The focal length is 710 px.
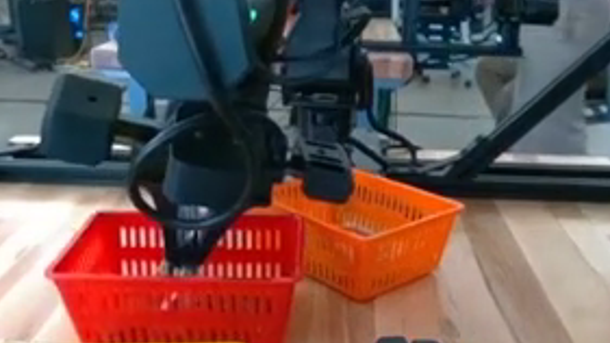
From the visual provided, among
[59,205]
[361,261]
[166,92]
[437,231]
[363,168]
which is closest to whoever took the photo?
[166,92]

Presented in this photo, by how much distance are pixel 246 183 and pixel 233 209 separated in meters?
0.016

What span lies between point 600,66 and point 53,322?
60.3 cm

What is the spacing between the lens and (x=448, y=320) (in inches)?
20.70

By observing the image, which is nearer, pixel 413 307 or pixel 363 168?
pixel 413 307

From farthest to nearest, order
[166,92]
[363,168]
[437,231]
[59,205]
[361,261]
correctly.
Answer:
1. [363,168]
2. [59,205]
3. [437,231]
4. [361,261]
5. [166,92]

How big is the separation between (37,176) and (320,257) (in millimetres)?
431

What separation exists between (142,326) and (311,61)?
1.071ft

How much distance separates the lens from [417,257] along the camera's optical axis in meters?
0.577

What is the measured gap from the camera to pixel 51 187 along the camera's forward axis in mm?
825

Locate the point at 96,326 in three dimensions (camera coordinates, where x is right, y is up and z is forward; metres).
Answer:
(-0.133, -0.100, 0.448)

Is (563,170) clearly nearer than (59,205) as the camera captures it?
No

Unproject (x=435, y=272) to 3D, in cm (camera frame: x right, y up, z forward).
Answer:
(11.6, -9.0, 61.1)

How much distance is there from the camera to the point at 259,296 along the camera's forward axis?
461 millimetres

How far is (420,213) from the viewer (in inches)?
24.42

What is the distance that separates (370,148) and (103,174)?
0.328 m

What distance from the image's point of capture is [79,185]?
0.835 m

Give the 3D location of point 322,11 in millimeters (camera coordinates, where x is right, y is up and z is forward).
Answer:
(17, 143, 665)

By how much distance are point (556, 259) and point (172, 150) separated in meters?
0.406

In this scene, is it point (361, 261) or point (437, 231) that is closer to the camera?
point (361, 261)

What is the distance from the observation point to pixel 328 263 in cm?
55.9

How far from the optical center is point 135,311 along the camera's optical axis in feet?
1.472

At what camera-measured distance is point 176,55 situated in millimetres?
353
